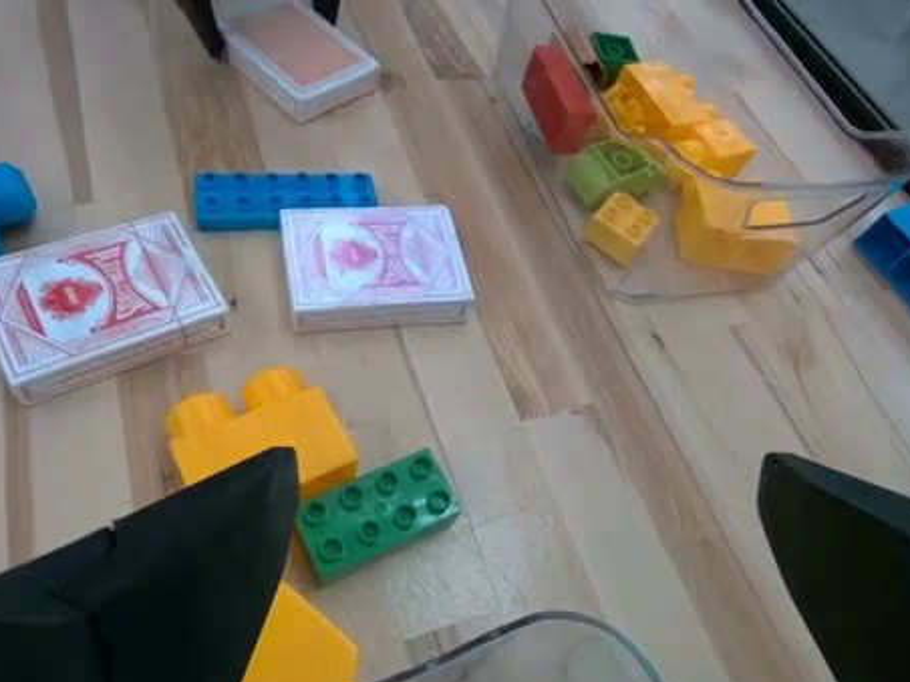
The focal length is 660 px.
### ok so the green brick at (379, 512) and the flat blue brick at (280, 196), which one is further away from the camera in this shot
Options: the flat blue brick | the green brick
the flat blue brick

